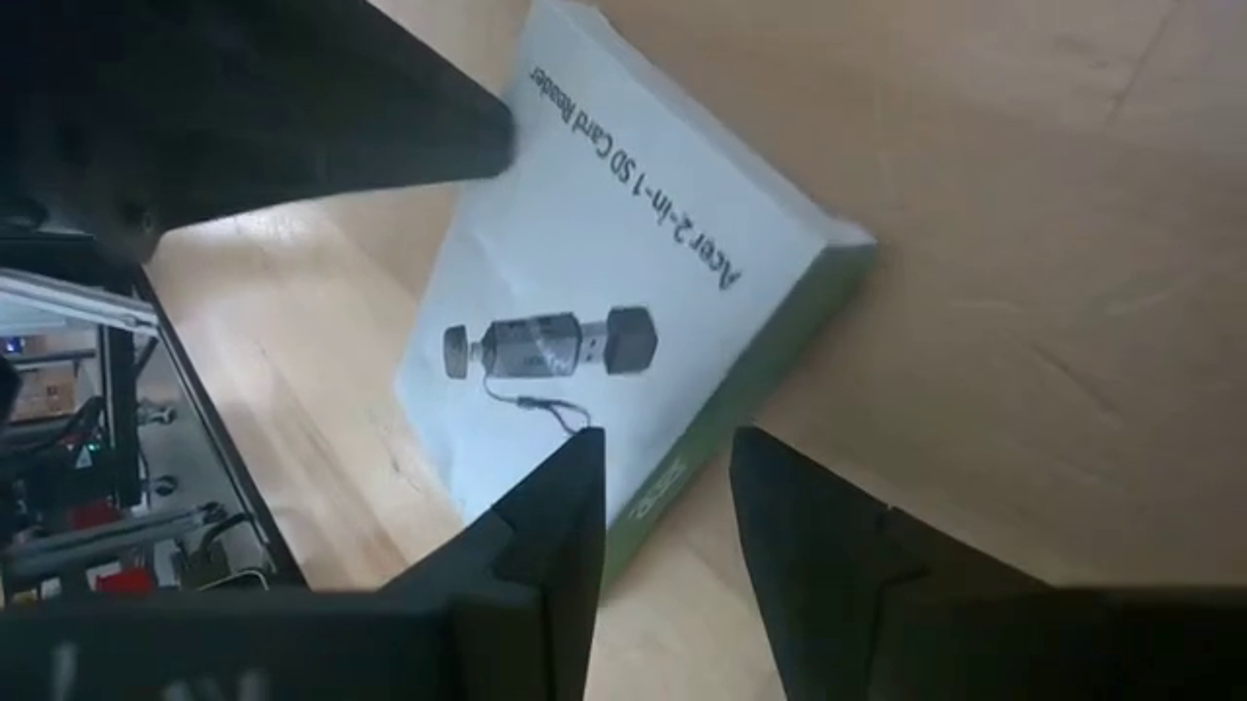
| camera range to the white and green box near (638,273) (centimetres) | 11.7 |
